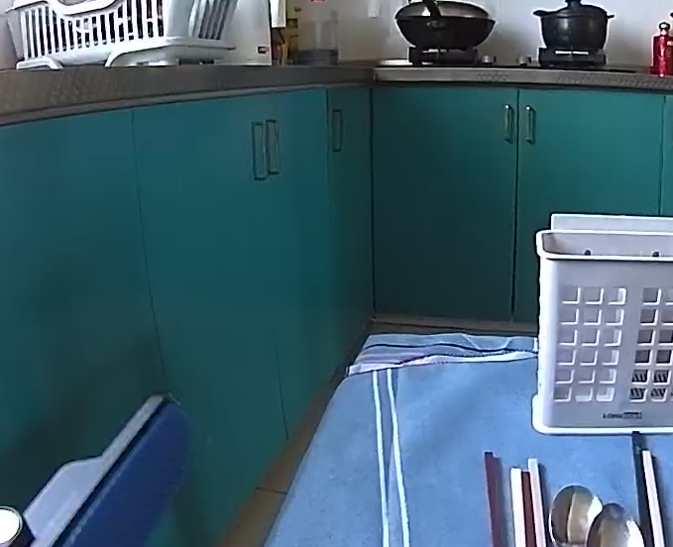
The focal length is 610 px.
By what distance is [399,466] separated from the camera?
45.3 cm

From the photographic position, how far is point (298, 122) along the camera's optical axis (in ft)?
3.991

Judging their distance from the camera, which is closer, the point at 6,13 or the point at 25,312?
the point at 25,312

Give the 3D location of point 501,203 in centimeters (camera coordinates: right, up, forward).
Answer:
(47.2, 20.1, 170.6)

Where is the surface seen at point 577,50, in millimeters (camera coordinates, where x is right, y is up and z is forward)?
(742, 701, 1712)

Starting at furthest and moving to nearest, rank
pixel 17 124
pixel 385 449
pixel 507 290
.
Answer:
pixel 507 290 > pixel 17 124 > pixel 385 449

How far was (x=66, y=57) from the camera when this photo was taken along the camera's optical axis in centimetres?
97.4

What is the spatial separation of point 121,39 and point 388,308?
1219mm

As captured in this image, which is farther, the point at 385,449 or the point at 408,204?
the point at 408,204

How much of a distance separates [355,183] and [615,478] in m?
1.287

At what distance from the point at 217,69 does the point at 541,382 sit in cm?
66.5

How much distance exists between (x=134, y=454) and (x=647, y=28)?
2279 mm

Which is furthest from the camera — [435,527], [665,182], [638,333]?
[665,182]

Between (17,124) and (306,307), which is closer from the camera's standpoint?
(17,124)

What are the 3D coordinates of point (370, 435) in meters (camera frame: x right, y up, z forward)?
(0.025, -0.135, 0.497)

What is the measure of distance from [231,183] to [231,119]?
0.339 feet

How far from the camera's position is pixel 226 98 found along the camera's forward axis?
0.923m

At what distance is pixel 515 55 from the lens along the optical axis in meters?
2.012

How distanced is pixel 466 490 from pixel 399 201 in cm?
142.5

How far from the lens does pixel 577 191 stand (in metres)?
1.628

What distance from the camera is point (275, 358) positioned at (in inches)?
46.34

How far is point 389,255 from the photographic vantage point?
6.081ft

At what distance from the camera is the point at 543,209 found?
167.4 centimetres
